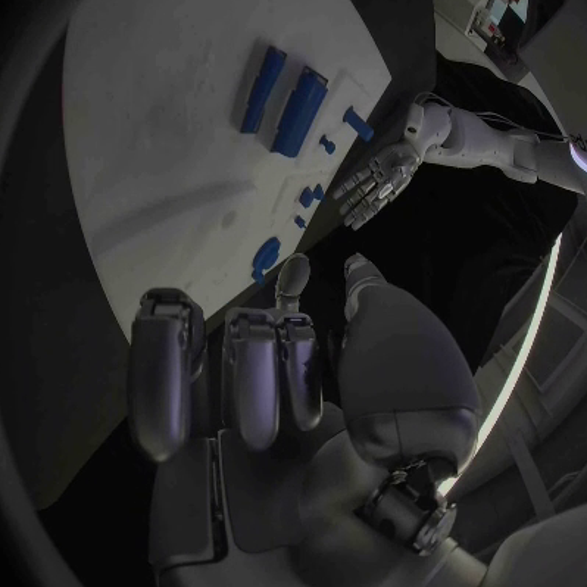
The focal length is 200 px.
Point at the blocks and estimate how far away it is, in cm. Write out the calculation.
Pixel: (302, 105)
Opposite edges: (281, 153), (317, 74)
Apparent size = sqrt((317 - 281)^2 + (153 - 74)^2) = 87 px
Real size ≈ 6.2 cm
Depth = focal length * real size / apparent size = 200 * 6.2 / 87 = 14.3 cm
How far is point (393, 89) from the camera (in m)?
0.280
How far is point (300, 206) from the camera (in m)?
0.329
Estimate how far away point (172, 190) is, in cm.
11.1
